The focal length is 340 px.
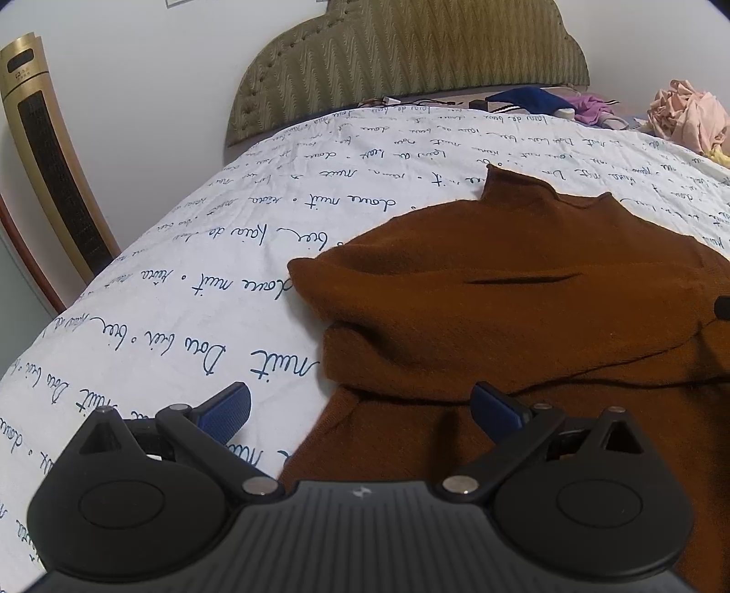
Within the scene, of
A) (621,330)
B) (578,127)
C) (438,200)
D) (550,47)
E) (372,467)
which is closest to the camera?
(372,467)

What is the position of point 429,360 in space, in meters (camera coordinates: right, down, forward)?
(0.037, 0.030, 0.180)

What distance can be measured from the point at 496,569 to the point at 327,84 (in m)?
1.112

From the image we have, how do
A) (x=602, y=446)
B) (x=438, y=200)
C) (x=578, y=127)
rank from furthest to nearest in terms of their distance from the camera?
(x=578, y=127)
(x=438, y=200)
(x=602, y=446)

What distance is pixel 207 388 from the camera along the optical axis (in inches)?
8.00

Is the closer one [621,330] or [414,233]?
[621,330]

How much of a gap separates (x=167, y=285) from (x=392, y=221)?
8.49 inches

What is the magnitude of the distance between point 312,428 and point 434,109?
0.640 metres

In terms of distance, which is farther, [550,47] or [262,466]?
[550,47]

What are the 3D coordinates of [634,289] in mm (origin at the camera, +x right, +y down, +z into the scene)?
(216, -11, 207)

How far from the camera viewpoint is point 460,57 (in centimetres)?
102.9

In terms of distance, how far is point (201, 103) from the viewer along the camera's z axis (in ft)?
2.529

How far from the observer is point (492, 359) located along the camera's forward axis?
7.10 inches

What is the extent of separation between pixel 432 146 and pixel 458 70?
37.73 inches

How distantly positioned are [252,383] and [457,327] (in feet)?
0.428

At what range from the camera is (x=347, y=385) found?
181 millimetres

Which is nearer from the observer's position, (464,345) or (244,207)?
(464,345)

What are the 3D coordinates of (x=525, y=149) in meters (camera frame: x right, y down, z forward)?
(0.256, -0.240, 0.449)

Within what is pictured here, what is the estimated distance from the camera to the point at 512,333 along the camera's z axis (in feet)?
0.629

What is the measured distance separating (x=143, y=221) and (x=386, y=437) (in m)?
1.022

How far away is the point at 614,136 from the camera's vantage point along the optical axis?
1.565 feet

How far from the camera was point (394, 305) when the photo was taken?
19.6 centimetres

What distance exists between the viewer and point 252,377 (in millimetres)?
208
